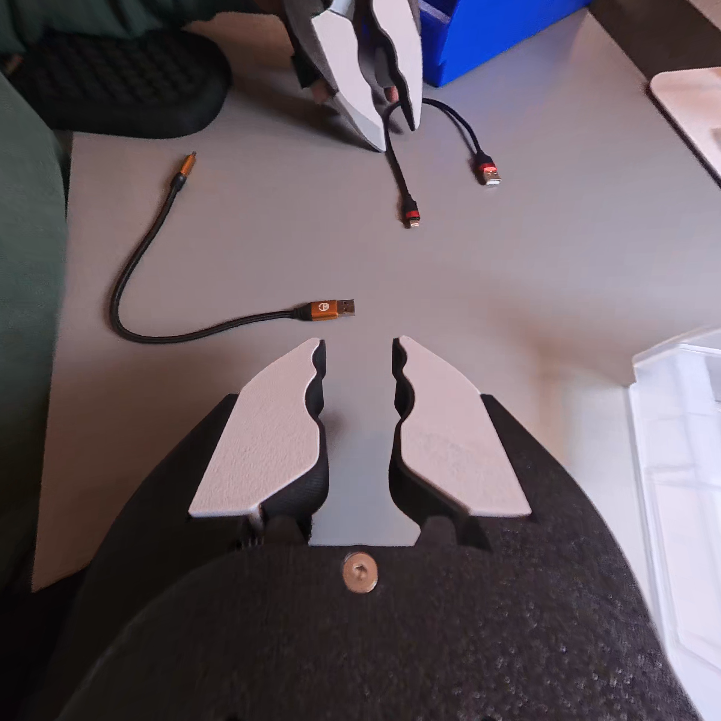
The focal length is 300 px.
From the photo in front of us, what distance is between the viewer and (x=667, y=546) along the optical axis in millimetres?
149

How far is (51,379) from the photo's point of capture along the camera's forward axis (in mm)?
189

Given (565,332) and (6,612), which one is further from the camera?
(565,332)

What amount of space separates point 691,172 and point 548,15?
0.744 feet

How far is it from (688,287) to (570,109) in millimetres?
205

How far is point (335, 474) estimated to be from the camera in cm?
17.7

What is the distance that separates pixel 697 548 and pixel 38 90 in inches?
20.94

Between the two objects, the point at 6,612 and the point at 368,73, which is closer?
the point at 6,612

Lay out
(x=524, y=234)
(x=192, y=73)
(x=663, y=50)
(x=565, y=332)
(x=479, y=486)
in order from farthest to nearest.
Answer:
1. (x=663, y=50)
2. (x=192, y=73)
3. (x=524, y=234)
4. (x=565, y=332)
5. (x=479, y=486)

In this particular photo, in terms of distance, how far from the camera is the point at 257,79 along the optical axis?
0.969 ft

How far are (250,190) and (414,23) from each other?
0.17m

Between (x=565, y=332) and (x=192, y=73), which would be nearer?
(x=565, y=332)

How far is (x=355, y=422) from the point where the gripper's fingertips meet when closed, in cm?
6.4

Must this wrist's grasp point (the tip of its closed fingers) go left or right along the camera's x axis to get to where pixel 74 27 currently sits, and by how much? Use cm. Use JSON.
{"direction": "left", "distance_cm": 25.4}

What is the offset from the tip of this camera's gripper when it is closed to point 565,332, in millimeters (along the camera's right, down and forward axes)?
(145, -11, 68)

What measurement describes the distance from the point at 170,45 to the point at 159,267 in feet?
0.75

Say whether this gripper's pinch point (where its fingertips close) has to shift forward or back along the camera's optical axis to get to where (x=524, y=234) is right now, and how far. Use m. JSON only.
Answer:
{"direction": "forward", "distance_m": 0.097}

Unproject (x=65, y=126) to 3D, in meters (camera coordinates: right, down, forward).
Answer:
(-0.254, -0.202, 0.261)

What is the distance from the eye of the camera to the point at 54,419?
18.2 cm

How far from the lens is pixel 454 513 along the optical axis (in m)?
0.06

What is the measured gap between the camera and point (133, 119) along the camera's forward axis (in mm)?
251

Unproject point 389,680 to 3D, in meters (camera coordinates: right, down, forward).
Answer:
(0.004, 0.041, 0.039)

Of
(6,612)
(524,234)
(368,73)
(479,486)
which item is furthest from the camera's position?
(368,73)

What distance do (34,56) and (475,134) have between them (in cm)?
40.0

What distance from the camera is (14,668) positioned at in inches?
5.05

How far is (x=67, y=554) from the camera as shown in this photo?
0.521 feet

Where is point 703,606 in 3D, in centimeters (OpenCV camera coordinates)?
(14.6, 10.4, 12.8)
